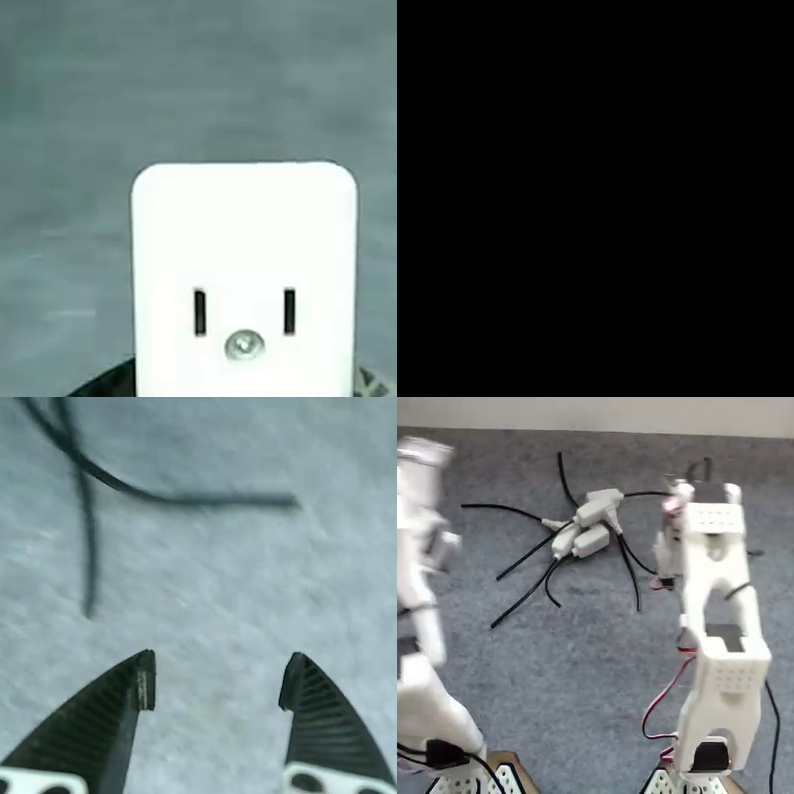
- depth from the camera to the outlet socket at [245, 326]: 11.3 cm
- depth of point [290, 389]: 11.2 cm
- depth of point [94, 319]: 22.0 cm
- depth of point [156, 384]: 11.4 cm
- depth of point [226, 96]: 20.0 cm
